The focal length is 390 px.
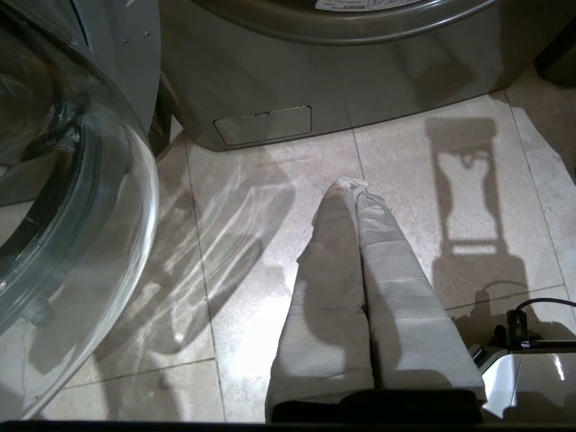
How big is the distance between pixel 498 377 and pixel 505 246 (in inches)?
13.49

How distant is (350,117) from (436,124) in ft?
0.646

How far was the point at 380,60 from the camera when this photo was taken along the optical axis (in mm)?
559

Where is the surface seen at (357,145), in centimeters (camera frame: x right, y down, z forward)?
(13.9, -14.3, 78.0)

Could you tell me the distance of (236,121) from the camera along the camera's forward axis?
662 millimetres

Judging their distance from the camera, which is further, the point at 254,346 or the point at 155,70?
the point at 254,346

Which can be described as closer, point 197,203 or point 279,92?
point 279,92

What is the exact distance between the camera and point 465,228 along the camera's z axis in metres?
0.734

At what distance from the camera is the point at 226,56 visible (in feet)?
1.628

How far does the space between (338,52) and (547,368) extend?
0.481 metres

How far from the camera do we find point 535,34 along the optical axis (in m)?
0.590

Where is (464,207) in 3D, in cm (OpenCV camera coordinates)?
(34.4, -1.7, 74.2)

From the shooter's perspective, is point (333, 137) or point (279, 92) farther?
point (333, 137)

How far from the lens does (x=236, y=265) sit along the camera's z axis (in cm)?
74.7

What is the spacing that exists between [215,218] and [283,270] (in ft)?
0.541

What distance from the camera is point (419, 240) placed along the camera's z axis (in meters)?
0.736

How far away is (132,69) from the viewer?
14.06 inches

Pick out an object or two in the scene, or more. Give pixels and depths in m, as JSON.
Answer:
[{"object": "floor", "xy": [270, 239], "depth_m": 0.753}]
